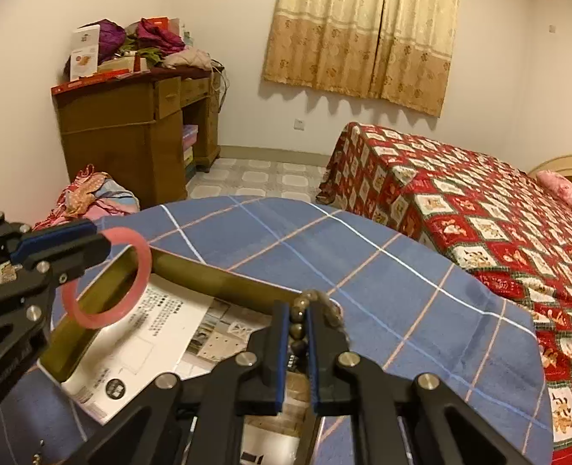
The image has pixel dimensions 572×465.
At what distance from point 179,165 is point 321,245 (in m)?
1.199

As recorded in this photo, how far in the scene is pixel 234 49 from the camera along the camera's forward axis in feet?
5.442

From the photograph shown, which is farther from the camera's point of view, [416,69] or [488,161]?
[416,69]

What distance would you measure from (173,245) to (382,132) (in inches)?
41.59

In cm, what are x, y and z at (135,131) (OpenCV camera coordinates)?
(-63.5, -43.0, 90.2)

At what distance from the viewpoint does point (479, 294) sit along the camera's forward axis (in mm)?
248

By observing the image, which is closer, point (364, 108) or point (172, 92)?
point (172, 92)

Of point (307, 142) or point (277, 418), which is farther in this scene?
point (307, 142)

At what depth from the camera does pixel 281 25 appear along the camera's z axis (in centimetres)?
149.9

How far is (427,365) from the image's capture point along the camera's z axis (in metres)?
0.190

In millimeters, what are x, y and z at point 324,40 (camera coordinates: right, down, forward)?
(273, -1465, 1558)

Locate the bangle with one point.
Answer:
(107, 279)

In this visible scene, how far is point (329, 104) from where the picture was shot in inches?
76.53

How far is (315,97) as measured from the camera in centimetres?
191.3

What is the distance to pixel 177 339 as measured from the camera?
194 millimetres

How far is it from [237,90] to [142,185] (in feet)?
4.198

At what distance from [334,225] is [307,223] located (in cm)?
3.8

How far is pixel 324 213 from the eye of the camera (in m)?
0.371
